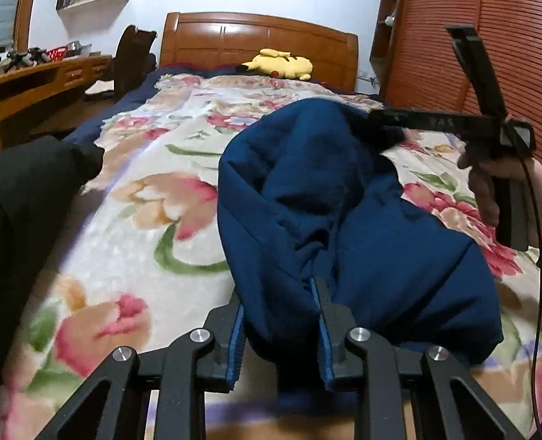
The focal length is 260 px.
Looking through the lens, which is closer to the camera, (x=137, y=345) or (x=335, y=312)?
(x=335, y=312)

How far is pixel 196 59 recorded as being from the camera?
1.433 metres

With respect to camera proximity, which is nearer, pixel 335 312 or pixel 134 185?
pixel 335 312

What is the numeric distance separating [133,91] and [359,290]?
4.074 feet

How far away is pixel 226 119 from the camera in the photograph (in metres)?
0.629

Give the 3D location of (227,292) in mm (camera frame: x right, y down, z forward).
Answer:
(-35, 59, 204)

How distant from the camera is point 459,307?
0.105 m

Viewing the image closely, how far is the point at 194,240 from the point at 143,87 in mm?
1155

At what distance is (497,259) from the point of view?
28.5cm

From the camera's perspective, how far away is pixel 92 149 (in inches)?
9.67

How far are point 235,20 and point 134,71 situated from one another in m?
0.831

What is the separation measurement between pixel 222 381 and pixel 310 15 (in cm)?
208.2

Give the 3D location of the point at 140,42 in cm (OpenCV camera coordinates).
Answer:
(-62.4, -83.7, 91.2)

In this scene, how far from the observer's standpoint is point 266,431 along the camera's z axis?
0.345 ft

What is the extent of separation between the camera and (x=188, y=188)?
1.079ft

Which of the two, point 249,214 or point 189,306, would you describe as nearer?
point 249,214

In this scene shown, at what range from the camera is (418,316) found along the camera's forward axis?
0.368 feet

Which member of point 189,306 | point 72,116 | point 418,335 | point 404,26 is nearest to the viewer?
point 418,335

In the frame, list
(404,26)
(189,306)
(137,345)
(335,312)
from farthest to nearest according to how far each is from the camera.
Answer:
(404,26) > (189,306) > (137,345) > (335,312)

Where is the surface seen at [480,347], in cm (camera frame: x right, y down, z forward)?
(11.8, 7.3, 10.0)

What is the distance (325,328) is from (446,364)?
1.63 inches

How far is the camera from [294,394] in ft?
0.386

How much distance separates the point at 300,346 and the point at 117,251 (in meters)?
0.203
